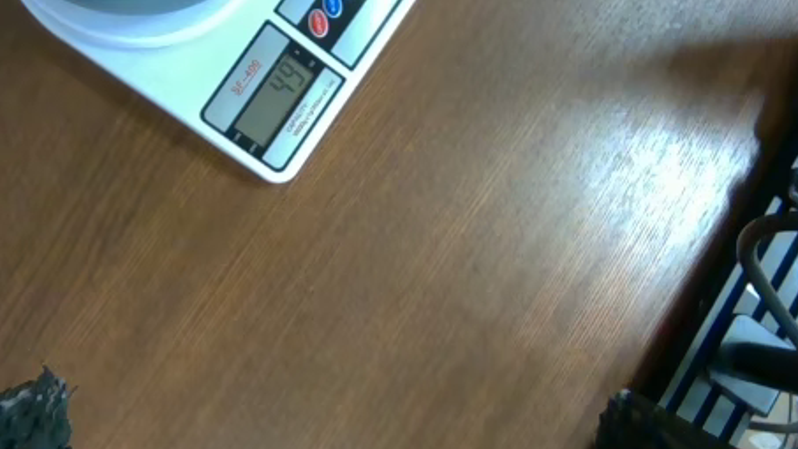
To touch the scale located at (289,76), the robot must shift its gripper 3.0 centimeters left, 0.0 centimeters up and 25.5 centimeters forward.
